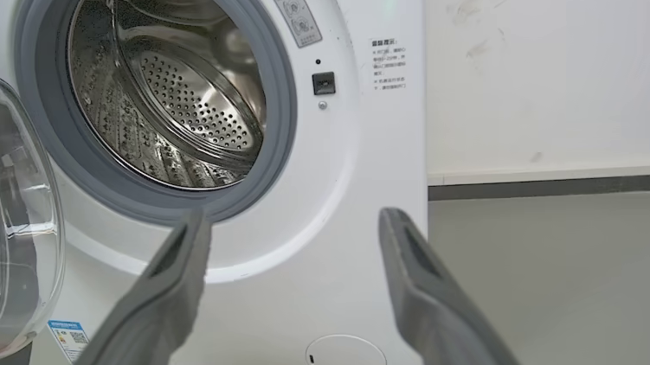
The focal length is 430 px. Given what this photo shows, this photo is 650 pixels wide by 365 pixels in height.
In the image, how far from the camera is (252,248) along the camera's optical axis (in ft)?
1.822

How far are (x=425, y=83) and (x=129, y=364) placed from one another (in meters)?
0.393

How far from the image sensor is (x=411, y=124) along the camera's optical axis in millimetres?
435

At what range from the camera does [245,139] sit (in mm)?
893

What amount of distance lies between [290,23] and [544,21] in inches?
28.50

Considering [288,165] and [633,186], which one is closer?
[288,165]

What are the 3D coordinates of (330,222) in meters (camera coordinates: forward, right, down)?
(0.501, 0.005, 0.047)

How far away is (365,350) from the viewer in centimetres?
59.6

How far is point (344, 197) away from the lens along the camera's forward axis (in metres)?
0.483

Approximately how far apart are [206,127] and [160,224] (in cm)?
37.0

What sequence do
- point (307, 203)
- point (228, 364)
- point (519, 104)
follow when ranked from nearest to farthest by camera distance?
point (307, 203), point (228, 364), point (519, 104)

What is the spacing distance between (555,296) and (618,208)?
1.189 feet

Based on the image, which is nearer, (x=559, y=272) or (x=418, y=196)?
(x=418, y=196)

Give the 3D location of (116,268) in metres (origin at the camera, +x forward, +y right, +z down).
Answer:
(0.581, -0.299, 0.123)

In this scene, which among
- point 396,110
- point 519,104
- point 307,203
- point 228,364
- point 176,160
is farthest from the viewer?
point 519,104

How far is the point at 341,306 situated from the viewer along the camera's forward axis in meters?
0.562

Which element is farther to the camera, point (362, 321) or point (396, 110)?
point (362, 321)

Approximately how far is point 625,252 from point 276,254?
743mm

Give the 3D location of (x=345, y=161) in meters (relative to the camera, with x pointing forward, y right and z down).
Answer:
(0.478, 0.022, -0.024)

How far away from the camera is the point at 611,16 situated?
91.0 centimetres

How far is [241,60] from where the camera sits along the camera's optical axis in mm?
826

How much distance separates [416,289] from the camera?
0.280ft

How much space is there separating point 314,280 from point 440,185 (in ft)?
2.145
